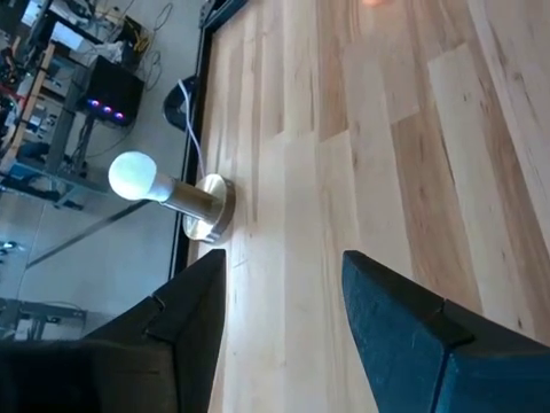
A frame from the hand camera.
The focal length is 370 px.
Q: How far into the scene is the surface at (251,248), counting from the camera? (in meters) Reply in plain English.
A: It's roughly 0.44 m from the lens.
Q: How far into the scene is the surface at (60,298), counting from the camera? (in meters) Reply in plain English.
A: It's roughly 3.32 m from the lens.
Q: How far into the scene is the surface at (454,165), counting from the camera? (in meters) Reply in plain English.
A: It's roughly 0.31 m from the lens.
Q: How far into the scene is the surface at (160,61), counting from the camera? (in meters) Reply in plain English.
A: It's roughly 3.60 m from the lens.
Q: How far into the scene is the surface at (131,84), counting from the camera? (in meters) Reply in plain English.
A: It's roughly 3.56 m from the lens.
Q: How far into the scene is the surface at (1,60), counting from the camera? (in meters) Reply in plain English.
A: It's roughly 3.27 m from the lens.
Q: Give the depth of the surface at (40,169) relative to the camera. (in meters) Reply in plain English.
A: 3.14 m from the camera.
